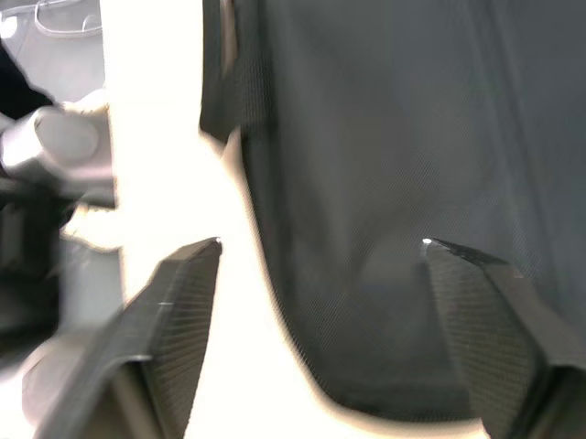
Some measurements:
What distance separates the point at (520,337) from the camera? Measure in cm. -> 6.3
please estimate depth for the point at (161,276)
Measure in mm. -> 75
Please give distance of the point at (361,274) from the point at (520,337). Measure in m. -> 0.061
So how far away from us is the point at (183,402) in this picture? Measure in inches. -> 2.8
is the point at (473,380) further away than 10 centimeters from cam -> no
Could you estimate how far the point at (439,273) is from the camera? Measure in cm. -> 9.5
